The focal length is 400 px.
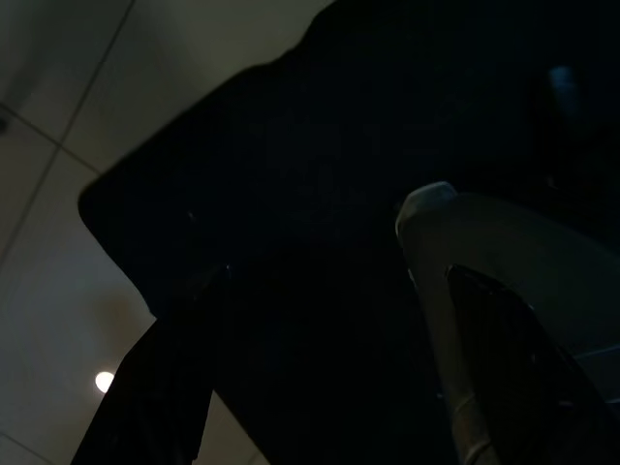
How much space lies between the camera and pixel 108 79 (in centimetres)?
65.5

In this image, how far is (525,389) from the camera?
7.4 cm

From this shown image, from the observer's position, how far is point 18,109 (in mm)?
678

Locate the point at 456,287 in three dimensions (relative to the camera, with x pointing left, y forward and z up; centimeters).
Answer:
(-3.8, 10.7, -1.5)

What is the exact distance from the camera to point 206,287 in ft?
0.314

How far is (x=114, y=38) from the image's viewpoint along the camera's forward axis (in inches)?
25.10

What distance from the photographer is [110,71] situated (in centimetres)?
65.0

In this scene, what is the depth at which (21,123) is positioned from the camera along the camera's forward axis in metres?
0.682

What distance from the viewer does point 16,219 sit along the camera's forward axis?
0.714 m

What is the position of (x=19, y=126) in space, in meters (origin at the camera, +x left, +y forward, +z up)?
(0.503, 0.684, 0.180)

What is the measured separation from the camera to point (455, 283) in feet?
0.353

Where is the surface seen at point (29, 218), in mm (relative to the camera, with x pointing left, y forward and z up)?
(507, 712, 24)
